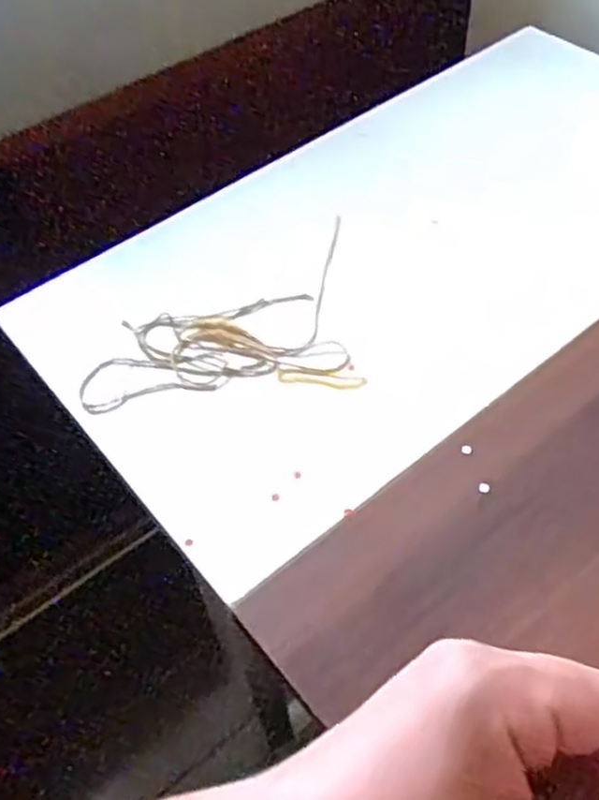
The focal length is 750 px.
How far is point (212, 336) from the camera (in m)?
0.502
